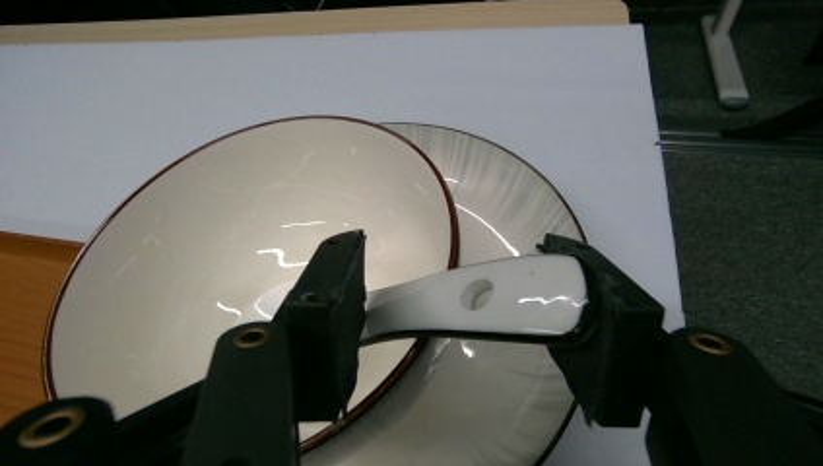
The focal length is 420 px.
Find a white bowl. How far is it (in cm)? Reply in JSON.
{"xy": [187, 268], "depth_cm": 15.0}
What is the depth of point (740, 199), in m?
1.017
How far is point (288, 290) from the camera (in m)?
0.164
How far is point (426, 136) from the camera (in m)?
0.207
